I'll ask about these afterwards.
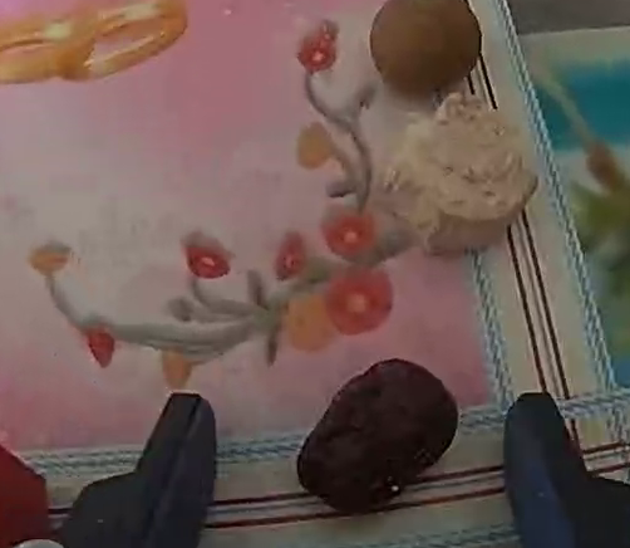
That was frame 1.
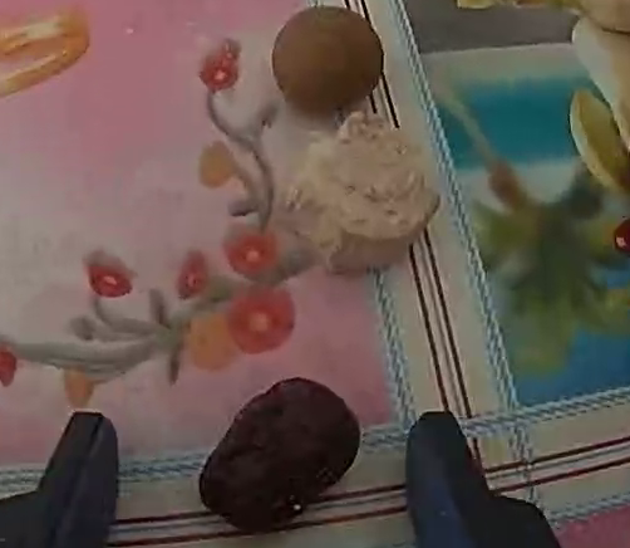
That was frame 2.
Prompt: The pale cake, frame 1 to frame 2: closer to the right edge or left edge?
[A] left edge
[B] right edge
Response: A

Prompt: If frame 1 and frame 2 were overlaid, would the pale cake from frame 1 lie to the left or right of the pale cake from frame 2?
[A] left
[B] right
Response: B

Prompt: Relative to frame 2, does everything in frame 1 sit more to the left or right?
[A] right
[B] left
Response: A

